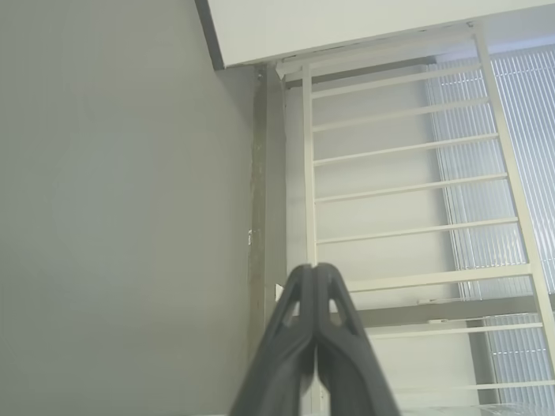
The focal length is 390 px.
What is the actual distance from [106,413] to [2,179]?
17.24 inches

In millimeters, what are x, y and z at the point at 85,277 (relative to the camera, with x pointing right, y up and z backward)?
(-346, -127, -739)

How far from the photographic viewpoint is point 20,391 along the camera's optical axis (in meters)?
0.591

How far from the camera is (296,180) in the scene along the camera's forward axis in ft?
5.095

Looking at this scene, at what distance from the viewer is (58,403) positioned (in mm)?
645

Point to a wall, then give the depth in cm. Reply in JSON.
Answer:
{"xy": [16, 206], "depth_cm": 63.5}

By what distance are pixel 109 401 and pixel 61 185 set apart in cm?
40.0

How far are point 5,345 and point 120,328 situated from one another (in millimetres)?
238

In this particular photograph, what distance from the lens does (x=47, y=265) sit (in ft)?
2.198

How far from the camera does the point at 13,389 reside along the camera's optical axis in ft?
1.905

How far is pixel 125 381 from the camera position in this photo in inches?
30.66

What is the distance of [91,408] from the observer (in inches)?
27.50

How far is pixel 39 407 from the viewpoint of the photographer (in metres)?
0.613

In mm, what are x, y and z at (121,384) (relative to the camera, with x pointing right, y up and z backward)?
(-296, -340, -770)
